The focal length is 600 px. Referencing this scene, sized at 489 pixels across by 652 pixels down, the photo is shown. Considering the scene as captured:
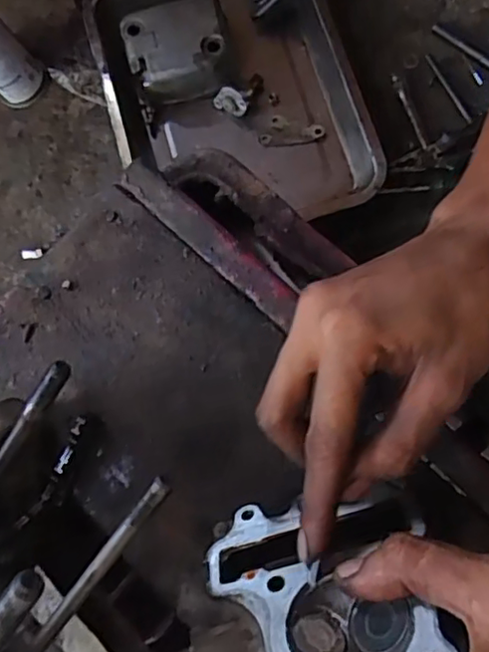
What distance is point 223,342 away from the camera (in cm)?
35.1

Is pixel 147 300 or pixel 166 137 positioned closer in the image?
pixel 147 300

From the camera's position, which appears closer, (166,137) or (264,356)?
(264,356)

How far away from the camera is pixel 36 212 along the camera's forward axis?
2.389ft

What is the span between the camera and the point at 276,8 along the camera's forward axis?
665 millimetres

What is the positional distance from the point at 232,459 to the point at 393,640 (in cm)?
13.9

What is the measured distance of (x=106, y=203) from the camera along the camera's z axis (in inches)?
14.97

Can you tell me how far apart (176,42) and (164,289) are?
40.7 cm

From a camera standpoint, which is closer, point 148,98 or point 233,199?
point 233,199

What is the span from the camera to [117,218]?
37.7 centimetres

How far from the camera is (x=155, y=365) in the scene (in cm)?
35.8

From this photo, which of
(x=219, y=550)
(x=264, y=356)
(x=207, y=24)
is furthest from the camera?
(x=207, y=24)

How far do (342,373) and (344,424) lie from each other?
2.1 cm

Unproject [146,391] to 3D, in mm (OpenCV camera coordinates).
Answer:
(-57, 38, 356)

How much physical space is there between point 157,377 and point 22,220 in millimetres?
459

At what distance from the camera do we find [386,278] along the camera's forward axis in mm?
252

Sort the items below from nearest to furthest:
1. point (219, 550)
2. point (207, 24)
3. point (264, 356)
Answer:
1. point (219, 550)
2. point (264, 356)
3. point (207, 24)

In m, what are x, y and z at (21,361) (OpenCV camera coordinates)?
(-0.136, 0.022, 0.373)

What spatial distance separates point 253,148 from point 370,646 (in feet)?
1.793

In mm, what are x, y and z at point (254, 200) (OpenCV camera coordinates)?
(7, -83, 392)

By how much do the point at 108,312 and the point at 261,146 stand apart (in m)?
0.371

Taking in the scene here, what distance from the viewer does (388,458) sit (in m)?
0.246

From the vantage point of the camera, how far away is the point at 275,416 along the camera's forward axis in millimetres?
263
